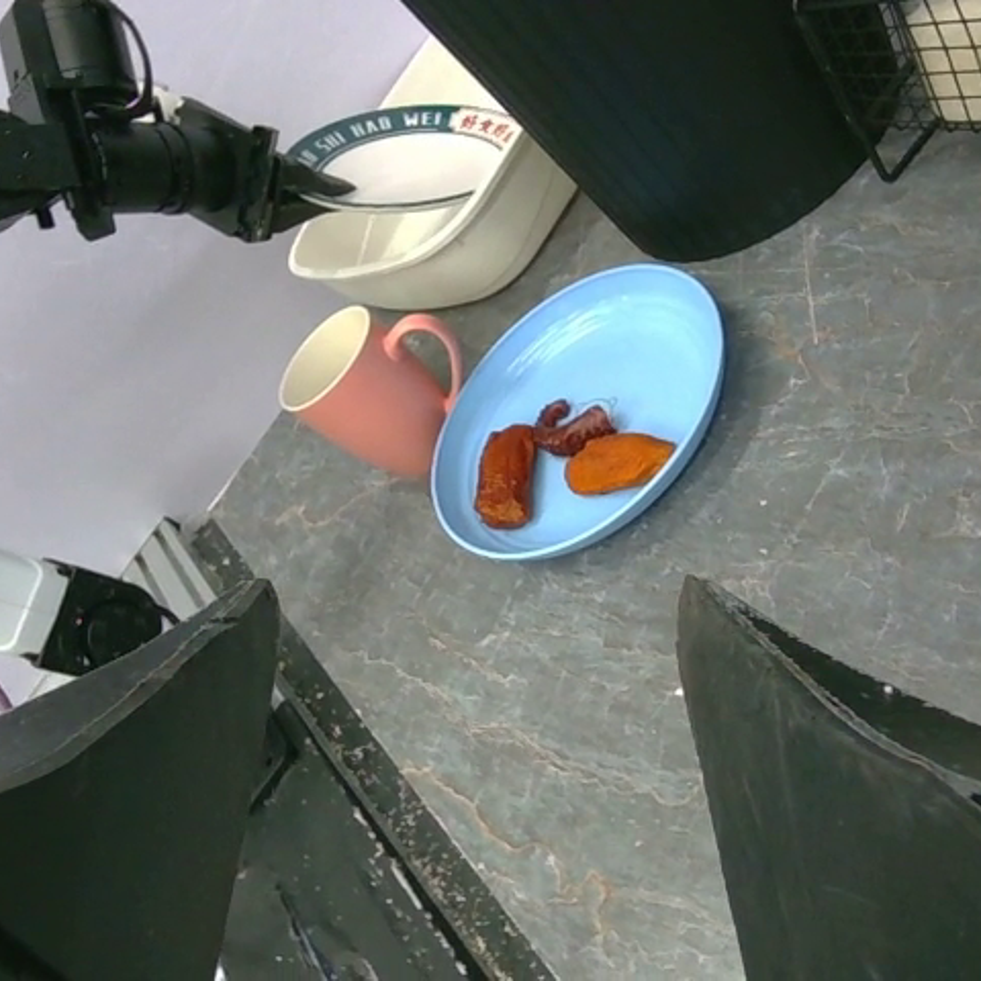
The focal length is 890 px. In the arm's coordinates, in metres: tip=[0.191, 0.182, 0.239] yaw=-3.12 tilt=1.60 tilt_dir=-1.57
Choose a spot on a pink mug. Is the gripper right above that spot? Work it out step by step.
Pink mug: pixel (358, 389)
Going straight down, the gripper lands at: (928, 917)
Error right in the picture ≈ -0.209 m
Error up in the picture ≈ 0.319 m
Picture right, in the arm's axes = (cos(yaw), sin(yaw)) = (cos(-3.12), sin(-3.12)) = (-1.000, -0.022)
Picture up, in the arm's axes = (-sin(yaw), cos(yaw)) = (0.022, -1.000)
Move = error right × picture right + error up × picture up = -0.209 × (-1.000, -0.022) + 0.319 × (0.022, -1.000) = (0.216, -0.314) m
New position = tip + move = (0.191, 0.182) + (0.216, -0.314) = (0.407, -0.132) m
Length of the move = √(0.216² + (-0.314)²) = 0.381 m
Lined up (within 0.02 m)? 0.381 ≥ 0.02, so no
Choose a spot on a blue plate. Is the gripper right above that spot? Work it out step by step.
Blue plate: pixel (618, 342)
Going straight down, the gripper lands at: (928, 917)
Error right in the picture ≈ -0.073 m
Error up in the picture ≈ 0.338 m
Picture right, in the arm's axes = (cos(yaw), sin(yaw)) = (cos(-3.12), sin(-3.12)) = (-1.000, -0.022)
Picture up, in the arm's axes = (-sin(yaw), cos(yaw)) = (0.022, -1.000)
Move = error right × picture right + error up × picture up = -0.073 × (-1.000, -0.022) + 0.338 × (0.022, -1.000) = (0.080, -0.336) m
New position = tip + move = (0.191, 0.182) + (0.080, -0.336) = (0.271, -0.154) m
Length of the move = √(0.080² + (-0.336)²) = 0.345 m
Lined up (within 0.02 m)? 0.345 ≥ 0.02, so no
